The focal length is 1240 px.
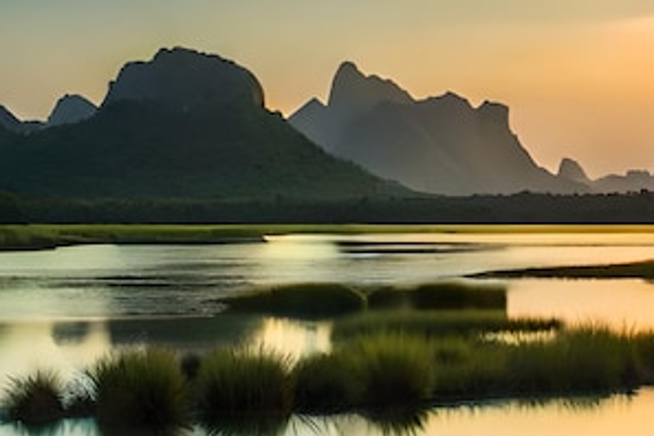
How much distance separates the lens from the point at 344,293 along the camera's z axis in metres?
43.8

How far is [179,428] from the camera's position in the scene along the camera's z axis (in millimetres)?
20370

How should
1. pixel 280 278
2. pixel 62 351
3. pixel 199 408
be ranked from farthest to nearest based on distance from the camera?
pixel 280 278 > pixel 62 351 > pixel 199 408

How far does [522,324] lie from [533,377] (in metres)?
10.5

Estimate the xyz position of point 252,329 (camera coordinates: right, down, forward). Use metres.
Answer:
(-2.21, 3.31, 37.00)

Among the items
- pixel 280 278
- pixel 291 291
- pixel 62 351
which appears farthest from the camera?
pixel 280 278

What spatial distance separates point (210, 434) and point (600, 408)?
7320 millimetres

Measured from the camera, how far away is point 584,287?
56994mm

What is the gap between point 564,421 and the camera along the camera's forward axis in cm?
2112

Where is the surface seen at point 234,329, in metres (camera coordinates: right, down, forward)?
(-2.72, 3.29, 36.88)

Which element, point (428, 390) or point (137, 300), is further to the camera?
point (137, 300)

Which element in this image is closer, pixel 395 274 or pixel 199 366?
pixel 199 366

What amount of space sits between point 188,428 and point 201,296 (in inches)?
1224

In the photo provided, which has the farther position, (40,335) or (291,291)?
(291,291)

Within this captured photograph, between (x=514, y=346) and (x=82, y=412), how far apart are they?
994cm

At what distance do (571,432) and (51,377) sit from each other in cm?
937

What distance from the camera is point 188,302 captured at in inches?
1887

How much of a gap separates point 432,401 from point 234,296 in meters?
26.0

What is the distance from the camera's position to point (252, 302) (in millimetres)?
44499

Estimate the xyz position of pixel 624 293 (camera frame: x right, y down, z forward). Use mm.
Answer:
(12763, 3268, 52390)

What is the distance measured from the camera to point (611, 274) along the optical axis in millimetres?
66660

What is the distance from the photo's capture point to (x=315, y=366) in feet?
74.6

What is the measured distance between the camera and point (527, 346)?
87.6ft
